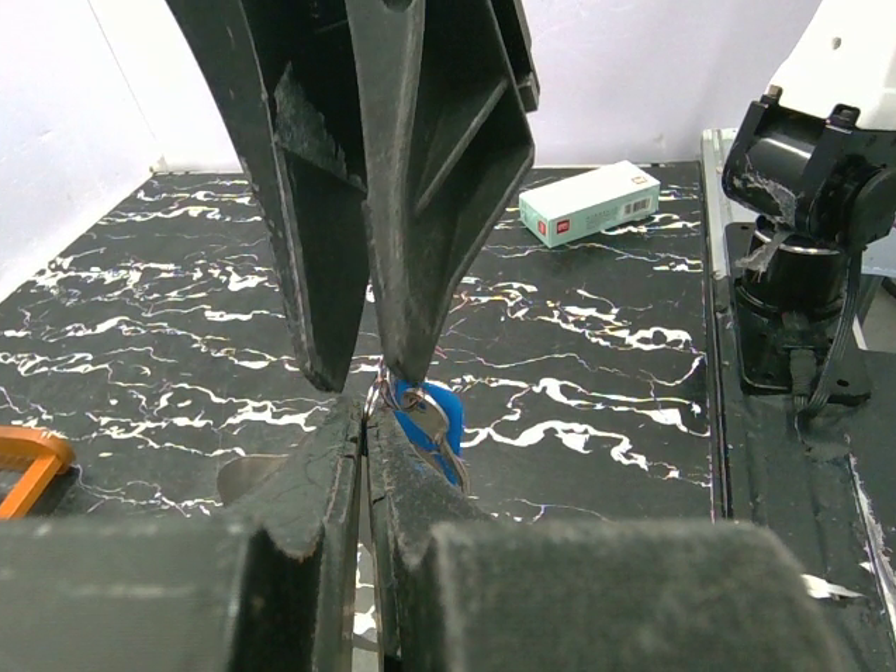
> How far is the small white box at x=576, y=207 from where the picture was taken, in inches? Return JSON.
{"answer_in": 21.5}
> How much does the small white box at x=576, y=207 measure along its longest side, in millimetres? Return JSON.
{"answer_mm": 122}
